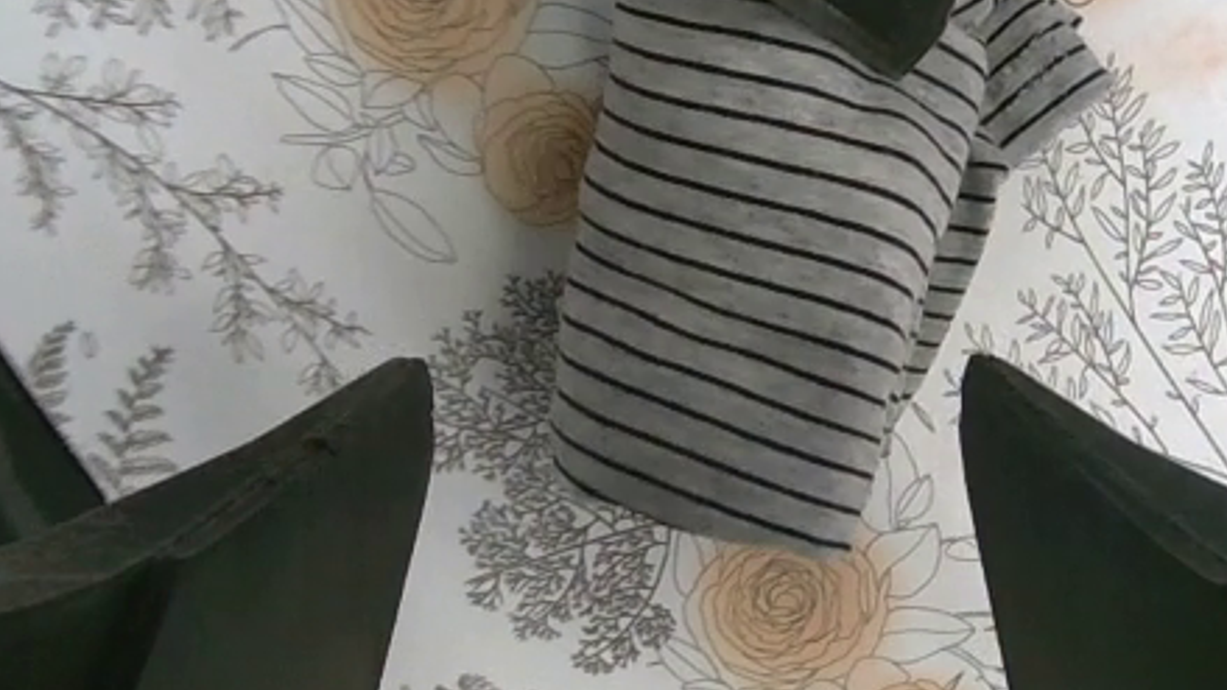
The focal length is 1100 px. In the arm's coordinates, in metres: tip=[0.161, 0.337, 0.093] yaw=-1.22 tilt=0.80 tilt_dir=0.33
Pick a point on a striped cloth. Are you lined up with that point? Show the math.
Striped cloth: pixel (789, 205)
Where the gripper would land, going straight down: (694, 358)
Gap right in the picture ≈ 0.014 m
Gap up in the picture ≈ 0.024 m
Picture right, in the arm's axes = (cos(yaw), sin(yaw)) = (cos(-1.22), sin(-1.22)) = (0.344, -0.939)
Picture up, in the arm's axes = (-sin(yaw), cos(yaw)) = (0.939, 0.344)
Move = gap right × picture right + gap up × picture up = 0.014 × (0.344, -0.939) + 0.024 × (0.939, 0.344) = (0.027, -0.005) m
New position = tip + move = (0.161, 0.337) + (0.027, -0.005) = (0.188, 0.332) m
Distance to move = √(0.027² + (-0.005)²) = 0.027 m
Lined up (within 0.02 m)? 0.027 ≥ 0.02, so no
